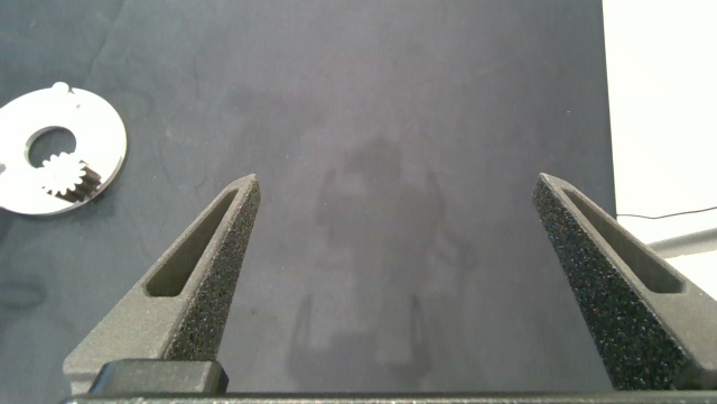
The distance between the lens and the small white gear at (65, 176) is 12.9 inches.
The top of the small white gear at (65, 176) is 1.4 inches above the table.
